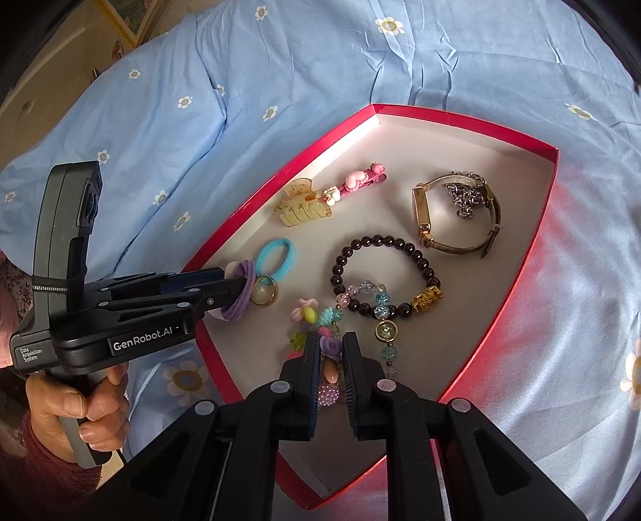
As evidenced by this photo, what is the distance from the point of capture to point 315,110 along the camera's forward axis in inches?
15.19

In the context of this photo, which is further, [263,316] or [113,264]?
[113,264]

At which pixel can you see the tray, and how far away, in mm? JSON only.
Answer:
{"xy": [460, 120], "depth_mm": 173}

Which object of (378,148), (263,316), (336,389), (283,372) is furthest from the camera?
(378,148)

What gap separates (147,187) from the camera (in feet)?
1.593

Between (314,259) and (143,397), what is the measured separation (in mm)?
194

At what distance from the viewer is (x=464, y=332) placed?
10.9cm

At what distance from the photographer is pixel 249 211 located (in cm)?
21.7

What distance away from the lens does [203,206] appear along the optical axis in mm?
363

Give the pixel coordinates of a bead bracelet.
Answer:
[320,320]

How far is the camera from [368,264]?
15.8cm

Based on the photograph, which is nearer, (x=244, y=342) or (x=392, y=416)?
(x=392, y=416)

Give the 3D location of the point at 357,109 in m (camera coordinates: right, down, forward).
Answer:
(0.050, -0.266, 0.331)

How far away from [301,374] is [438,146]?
225 mm

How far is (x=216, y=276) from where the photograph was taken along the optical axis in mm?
195

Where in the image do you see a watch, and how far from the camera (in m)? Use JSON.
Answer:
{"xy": [452, 216], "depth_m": 0.150}

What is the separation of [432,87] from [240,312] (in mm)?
390

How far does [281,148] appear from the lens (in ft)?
1.127

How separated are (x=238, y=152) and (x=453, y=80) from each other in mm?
418

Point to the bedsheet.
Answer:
(320, 60)

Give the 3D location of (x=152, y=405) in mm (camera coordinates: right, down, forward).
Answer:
(-140, 106, 142)
